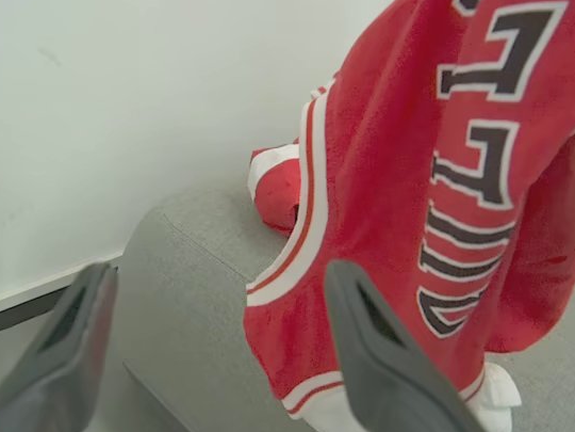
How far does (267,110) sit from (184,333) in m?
0.63

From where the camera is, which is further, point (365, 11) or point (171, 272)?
point (365, 11)

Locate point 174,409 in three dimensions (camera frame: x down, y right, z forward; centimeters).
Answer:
(22.9, -13.3, 59.4)

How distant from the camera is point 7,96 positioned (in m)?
0.63

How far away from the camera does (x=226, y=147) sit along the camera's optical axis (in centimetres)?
102.5

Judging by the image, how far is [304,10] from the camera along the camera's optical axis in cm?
101.9

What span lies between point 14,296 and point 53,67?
0.36 metres

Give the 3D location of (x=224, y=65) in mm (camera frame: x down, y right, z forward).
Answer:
(-265, -111, 920)

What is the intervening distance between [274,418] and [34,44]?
1.758ft

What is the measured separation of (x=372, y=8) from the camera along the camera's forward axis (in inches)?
46.87

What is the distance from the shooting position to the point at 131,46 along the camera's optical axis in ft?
2.46

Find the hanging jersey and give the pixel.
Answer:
(463, 148)

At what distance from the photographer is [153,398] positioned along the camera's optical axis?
622mm

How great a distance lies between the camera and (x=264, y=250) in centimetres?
58.4

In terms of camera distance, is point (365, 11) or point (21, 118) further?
point (365, 11)

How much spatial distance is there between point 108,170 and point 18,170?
15.5 cm

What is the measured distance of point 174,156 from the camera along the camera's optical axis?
36.22 inches
